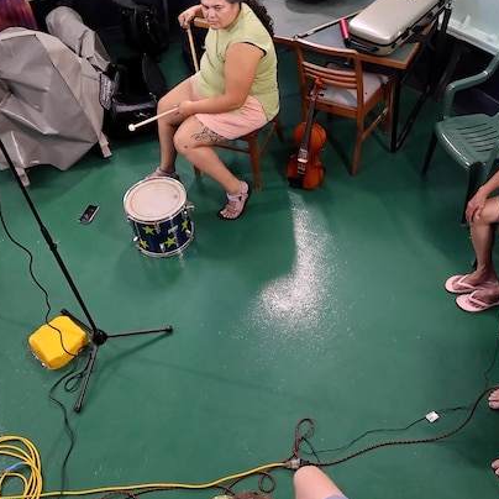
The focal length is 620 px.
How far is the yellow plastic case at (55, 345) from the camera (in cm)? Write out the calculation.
Edges: (38, 360), (78, 323)
Actual size ≈ 28.0 cm
Size in pixels = √((78 - 38)² + (360 - 323)²) = 54 px
Depth = focal length · actual size / size in pixels = 620 · 28.0 / 54 = 321.5 cm
